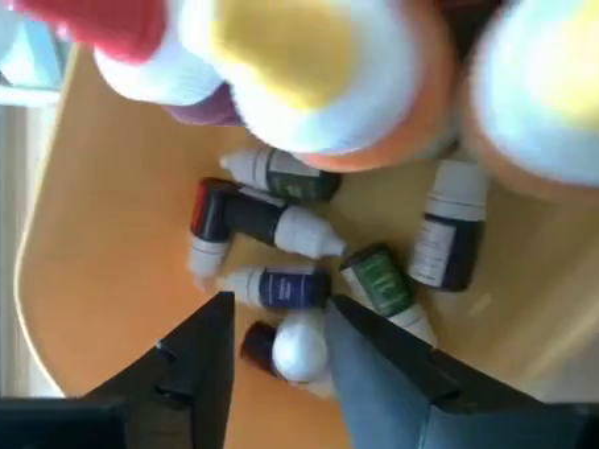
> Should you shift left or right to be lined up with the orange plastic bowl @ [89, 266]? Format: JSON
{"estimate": "left"}
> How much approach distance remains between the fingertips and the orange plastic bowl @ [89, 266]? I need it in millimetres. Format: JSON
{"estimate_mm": 52}
